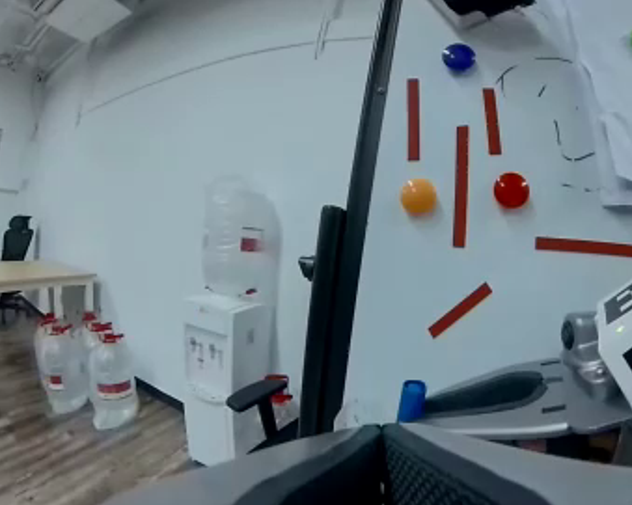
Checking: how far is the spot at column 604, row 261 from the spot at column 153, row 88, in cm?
249.8 centimetres.

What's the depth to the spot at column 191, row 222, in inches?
61.2 inches.

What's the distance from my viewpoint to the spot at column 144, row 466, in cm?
118.2 centimetres.

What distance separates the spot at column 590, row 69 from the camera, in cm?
16.2 centimetres.

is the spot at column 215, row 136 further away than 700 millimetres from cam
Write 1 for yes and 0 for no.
1

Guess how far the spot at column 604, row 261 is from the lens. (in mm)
159 millimetres.

